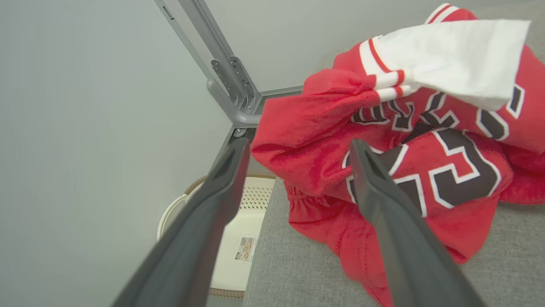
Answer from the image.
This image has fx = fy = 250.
farther target (the spot at pixel column 276, row 69, the spot at pixel column 299, row 139) - The spot at pixel column 276, row 69
the spot at pixel column 150, row 173 range from camera - 58.4 cm
depth at the spot at pixel column 540, row 30 - 23.3 cm
